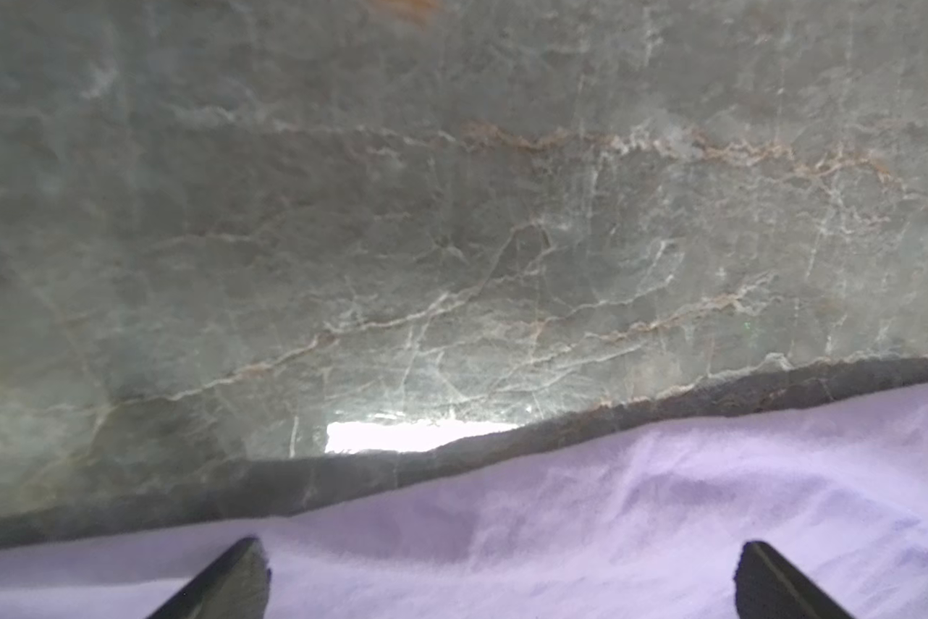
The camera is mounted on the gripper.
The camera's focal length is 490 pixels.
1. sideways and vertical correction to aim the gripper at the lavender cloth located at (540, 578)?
1.3 centimetres right, 3.9 centimetres down.
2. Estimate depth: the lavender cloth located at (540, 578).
13.5 centimetres.
